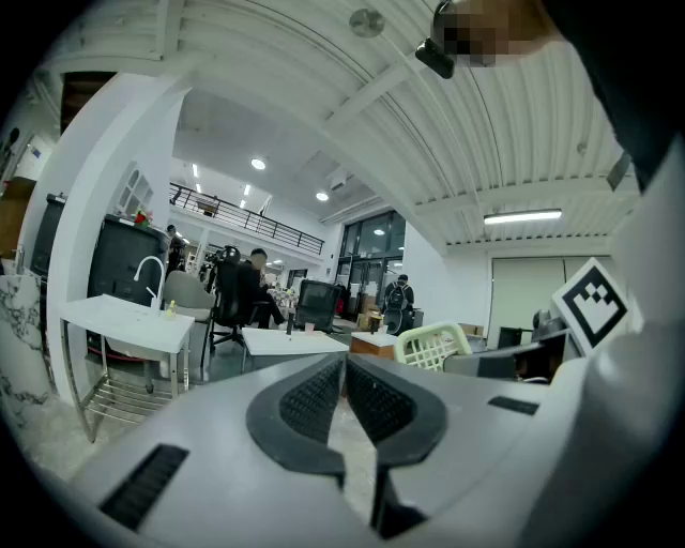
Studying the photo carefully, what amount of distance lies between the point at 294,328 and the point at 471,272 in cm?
406.2

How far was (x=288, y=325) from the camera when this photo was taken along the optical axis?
4.052 ft

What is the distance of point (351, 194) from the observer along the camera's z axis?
21.203ft

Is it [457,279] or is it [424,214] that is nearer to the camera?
[424,214]

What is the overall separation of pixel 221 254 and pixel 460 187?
3220 millimetres

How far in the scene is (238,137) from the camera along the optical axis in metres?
3.94

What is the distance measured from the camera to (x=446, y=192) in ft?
6.80

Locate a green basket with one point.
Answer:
(434, 346)

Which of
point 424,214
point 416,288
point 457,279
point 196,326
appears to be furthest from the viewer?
point 416,288

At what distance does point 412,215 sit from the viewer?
2521 millimetres

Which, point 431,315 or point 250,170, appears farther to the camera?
point 250,170

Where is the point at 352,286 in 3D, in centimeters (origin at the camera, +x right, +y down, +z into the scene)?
(40.0, 50.3, 649.6)

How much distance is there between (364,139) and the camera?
58.60 inches

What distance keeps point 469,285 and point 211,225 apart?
8385 millimetres

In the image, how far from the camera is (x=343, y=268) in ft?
23.61

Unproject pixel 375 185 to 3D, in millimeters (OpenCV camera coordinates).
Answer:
(433, -1183, 1984)

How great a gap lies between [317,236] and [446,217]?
637.7 cm

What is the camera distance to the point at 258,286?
1662mm
